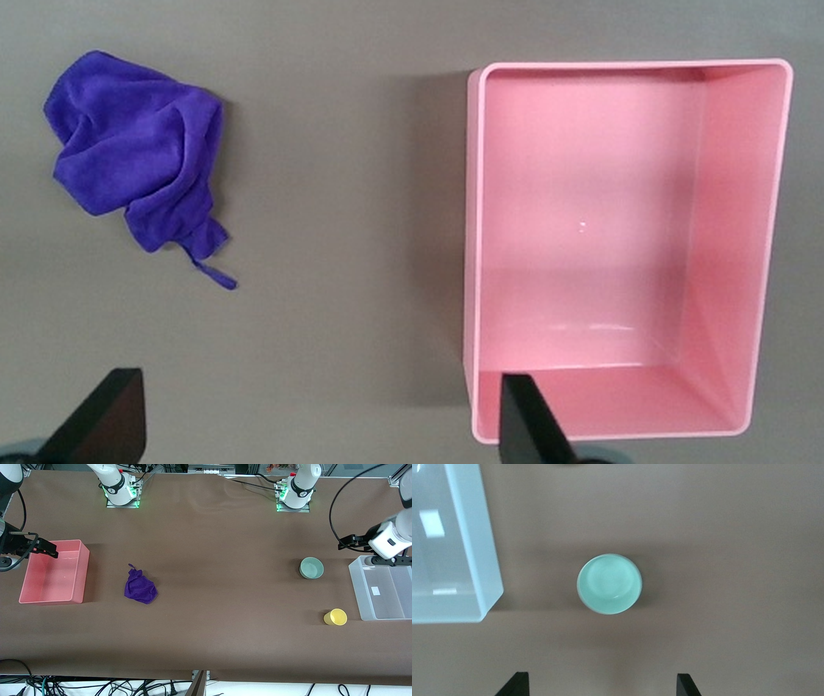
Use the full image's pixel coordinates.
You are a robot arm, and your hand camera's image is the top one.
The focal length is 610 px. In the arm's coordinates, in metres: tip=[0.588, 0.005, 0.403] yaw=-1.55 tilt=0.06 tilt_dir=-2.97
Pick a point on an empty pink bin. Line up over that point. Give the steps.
Empty pink bin: at (471, 226)
Going straight down, the gripper lands at: (348, 153)
Offset right in the image: about 0.107 m
Offset up in the image: about -0.057 m
Image right, in the arm's axes = (cos(yaw), sin(yaw)) = (cos(-1.55), sin(-1.55)) = (0.021, -1.000)
Image up, in the arm's axes = (-sin(yaw), cos(yaw)) = (1.000, 0.021)
Move = offset right * image right + offset up * image up = 0.107 * (0.021, -1.000) + (-0.057) * (1.000, 0.021) = (-0.055, -0.108) m
New position = tip + move = (0.588, 0.005) + (-0.055, -0.108) = (0.533, -0.103) m
Distance to move = sqrt((-0.055)^2 + (-0.108)^2) = 0.121 m
Lined up to begin with (within 0.02 m)? 0.121 >= 0.02, so no
